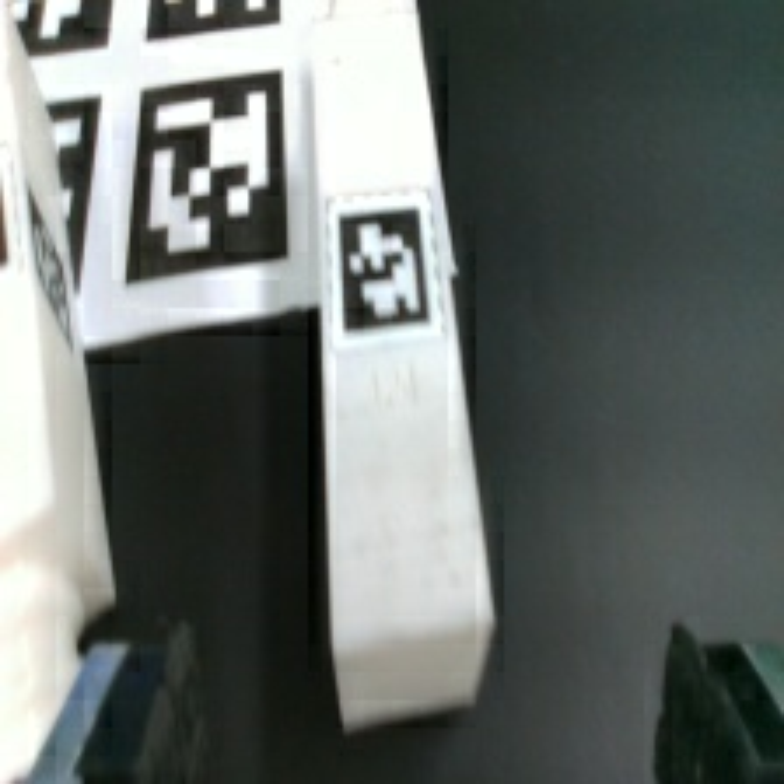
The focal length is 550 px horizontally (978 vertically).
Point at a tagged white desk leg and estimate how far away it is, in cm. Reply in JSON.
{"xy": [411, 582], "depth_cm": 10.3}
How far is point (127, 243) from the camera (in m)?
0.166
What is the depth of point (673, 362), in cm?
15.8
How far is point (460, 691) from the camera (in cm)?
12.1
